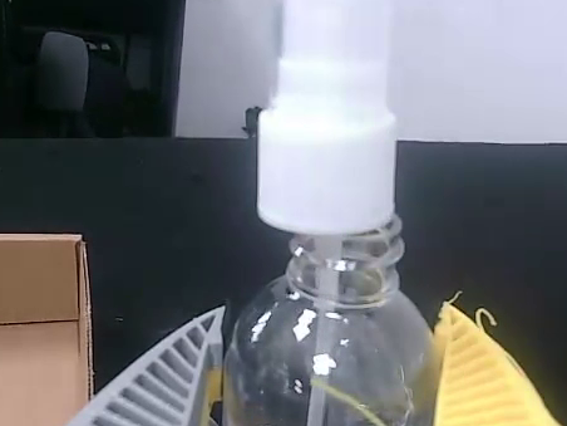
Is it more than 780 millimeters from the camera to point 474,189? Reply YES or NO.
NO

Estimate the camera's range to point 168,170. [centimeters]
About 49.4 centimeters

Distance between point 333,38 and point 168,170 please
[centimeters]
About 41.5 centimeters

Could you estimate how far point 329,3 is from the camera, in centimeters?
About 9.2 centimeters

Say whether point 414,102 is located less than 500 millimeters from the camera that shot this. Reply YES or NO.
NO

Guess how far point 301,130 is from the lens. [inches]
About 3.8 inches

